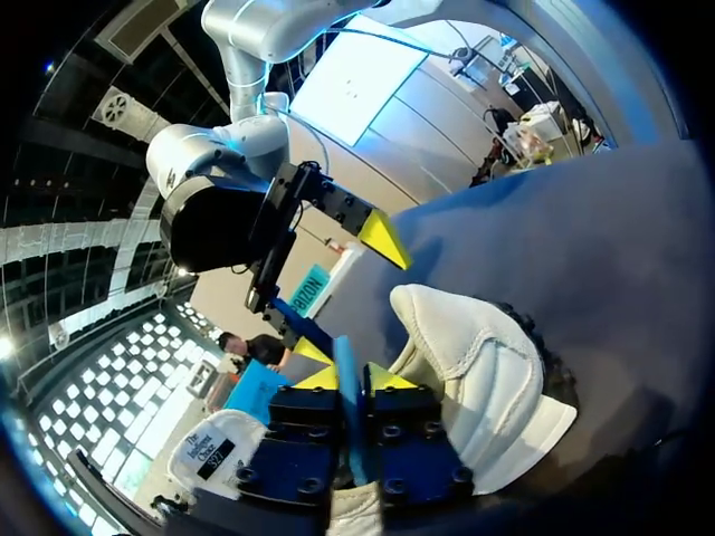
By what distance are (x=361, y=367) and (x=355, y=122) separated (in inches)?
69.33

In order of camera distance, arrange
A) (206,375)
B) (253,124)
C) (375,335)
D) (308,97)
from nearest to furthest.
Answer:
(253,124), (375,335), (308,97), (206,375)

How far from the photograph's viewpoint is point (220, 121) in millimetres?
3488

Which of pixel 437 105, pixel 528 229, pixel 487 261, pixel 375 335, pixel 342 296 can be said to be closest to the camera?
pixel 528 229

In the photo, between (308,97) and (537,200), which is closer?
(537,200)

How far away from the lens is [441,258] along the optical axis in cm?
34.9

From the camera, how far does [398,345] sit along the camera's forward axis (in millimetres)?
306

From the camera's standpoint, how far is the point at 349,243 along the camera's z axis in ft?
6.565

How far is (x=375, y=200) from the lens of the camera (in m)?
1.993

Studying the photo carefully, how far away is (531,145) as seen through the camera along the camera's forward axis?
1280mm

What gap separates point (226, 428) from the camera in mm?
114

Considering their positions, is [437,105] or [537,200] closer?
[537,200]

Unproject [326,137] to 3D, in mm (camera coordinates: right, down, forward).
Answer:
(-251, -1167, 1787)

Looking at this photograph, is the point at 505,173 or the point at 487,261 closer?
the point at 487,261

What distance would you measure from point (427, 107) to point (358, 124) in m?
0.930

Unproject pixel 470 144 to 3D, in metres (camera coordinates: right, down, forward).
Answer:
(1.211, -1.357, 2.007)

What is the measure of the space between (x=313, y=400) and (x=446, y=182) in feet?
7.792

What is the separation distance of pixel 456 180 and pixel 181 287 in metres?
6.204

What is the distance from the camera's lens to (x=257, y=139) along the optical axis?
263 millimetres

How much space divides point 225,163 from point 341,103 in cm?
173.3

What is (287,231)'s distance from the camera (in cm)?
18.4

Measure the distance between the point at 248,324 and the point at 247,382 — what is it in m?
2.060

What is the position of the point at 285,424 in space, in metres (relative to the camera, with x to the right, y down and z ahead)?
(-0.024, 0.052, 0.066)
